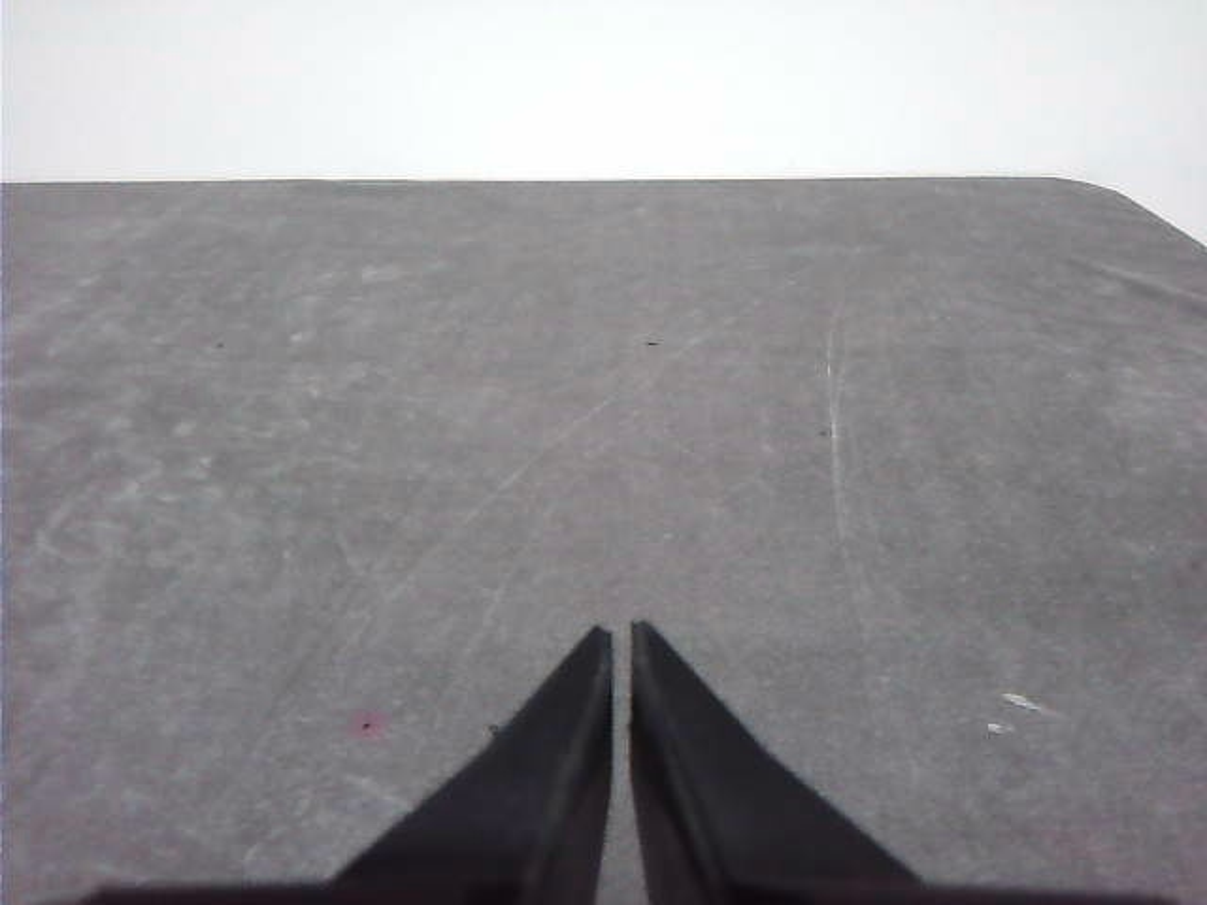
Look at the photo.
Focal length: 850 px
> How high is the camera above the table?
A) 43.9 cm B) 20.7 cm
B
